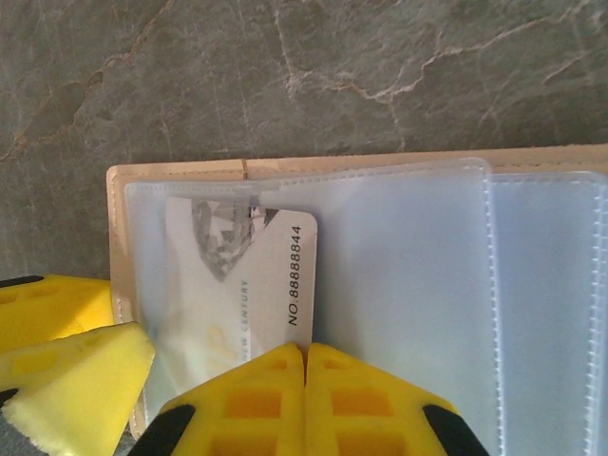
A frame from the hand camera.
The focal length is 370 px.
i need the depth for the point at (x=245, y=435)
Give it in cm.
The depth is 5.8 cm.
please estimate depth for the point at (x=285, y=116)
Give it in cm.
The camera is 9.9 cm from the point at (x=285, y=116).
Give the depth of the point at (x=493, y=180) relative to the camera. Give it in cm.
It's 7.0 cm away.
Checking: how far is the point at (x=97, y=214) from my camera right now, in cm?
Roughly 14.8 cm.
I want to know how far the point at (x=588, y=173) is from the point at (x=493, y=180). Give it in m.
Approximately 0.015 m.
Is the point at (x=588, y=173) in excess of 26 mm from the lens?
yes
